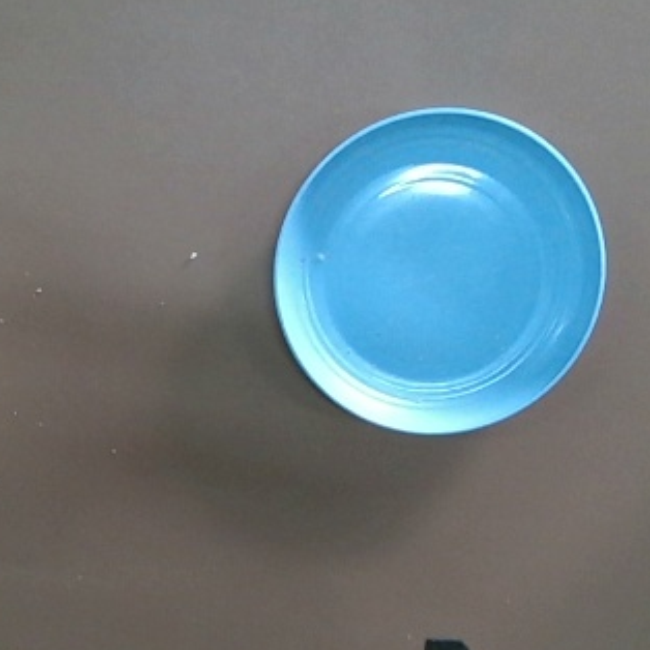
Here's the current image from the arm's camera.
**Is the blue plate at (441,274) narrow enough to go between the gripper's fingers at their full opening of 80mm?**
no

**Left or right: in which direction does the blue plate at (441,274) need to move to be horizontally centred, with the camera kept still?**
left

